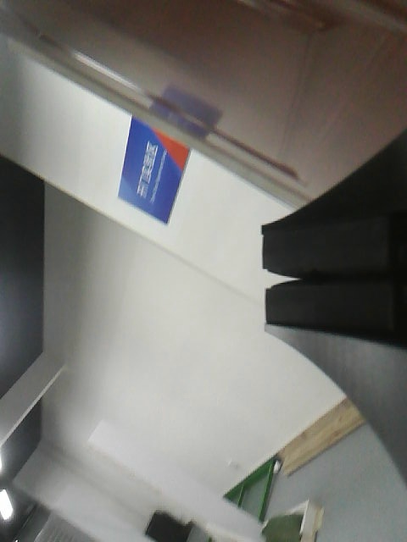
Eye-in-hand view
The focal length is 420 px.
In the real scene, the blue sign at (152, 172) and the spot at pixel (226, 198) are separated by 0.40 meters, point to point.
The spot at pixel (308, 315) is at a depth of 0.09 meters.
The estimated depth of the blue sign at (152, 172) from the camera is 2.10 meters.
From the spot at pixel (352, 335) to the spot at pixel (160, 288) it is 3.35 meters.
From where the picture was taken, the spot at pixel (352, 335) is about 0.08 meters away.
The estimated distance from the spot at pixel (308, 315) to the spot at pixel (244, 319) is 3.14 meters.
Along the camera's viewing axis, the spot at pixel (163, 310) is 3.58 meters out.
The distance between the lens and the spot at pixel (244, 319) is 3.19 meters.
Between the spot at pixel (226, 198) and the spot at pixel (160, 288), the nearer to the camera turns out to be the spot at pixel (226, 198).
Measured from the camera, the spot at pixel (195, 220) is 2.19 meters away.
